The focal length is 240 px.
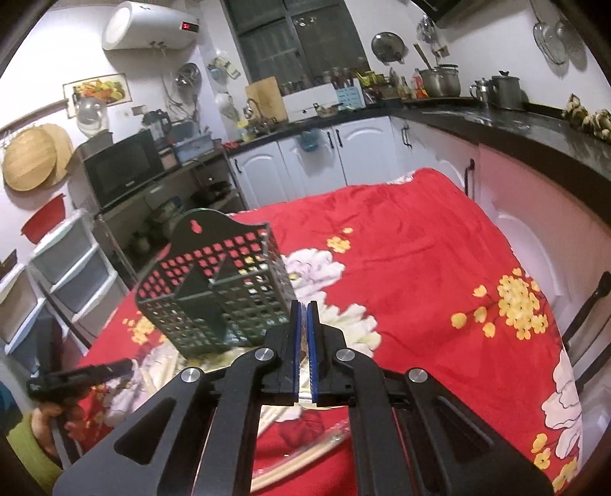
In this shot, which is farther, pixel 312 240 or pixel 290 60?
pixel 290 60

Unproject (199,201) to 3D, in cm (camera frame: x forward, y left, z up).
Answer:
(167.7, 81.4, 38.0)

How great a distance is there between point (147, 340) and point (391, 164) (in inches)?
65.81

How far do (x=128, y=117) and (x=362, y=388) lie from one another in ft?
6.355

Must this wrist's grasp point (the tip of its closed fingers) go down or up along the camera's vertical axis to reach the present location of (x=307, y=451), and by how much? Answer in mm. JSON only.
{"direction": "down", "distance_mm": 125}

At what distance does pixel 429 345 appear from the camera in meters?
0.190

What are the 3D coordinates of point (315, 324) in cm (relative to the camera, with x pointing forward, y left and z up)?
(10.1, -0.5, -3.3)

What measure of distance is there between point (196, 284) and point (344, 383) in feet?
0.779

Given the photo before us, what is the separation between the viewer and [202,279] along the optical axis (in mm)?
275

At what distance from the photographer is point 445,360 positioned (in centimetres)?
17.1

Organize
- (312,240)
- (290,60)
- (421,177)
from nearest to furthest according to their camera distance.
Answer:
1. (312,240)
2. (421,177)
3. (290,60)

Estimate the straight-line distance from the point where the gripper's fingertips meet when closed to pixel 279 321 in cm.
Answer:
12.0

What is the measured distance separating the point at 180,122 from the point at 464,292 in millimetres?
1941

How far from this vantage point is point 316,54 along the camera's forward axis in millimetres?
1633

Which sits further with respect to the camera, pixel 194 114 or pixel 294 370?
pixel 194 114

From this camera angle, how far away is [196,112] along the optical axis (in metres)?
1.730

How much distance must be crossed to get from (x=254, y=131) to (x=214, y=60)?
0.895m

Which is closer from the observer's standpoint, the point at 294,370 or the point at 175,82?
the point at 294,370

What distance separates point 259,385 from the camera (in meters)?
0.068

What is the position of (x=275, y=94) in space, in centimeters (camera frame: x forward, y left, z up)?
(181.9, 26.4, 145.3)

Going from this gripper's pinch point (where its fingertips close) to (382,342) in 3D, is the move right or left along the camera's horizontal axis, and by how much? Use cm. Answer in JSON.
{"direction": "right", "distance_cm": 7.8}

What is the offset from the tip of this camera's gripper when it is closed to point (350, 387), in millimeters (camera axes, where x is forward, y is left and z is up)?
(-62, -15, -9)

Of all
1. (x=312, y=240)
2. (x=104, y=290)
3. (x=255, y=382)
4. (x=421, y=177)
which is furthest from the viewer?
(x=104, y=290)

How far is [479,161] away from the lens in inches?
13.69

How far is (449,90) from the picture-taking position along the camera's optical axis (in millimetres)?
818

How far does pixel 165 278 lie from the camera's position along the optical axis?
0.283 meters

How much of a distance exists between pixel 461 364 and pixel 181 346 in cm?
32.5
